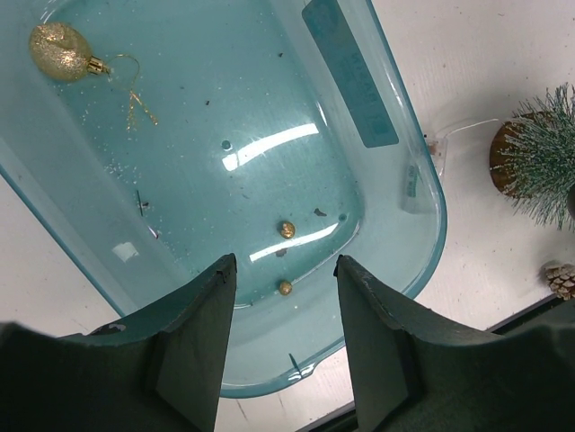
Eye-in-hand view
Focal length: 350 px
Tell me whether the gold glitter ball near [60, 51] is left or right of the end effector.
Left

Would the hand remain short of the gold glitter ball near [60, 51] following a 200 mm forward move along its axis? Return a boolean.
False

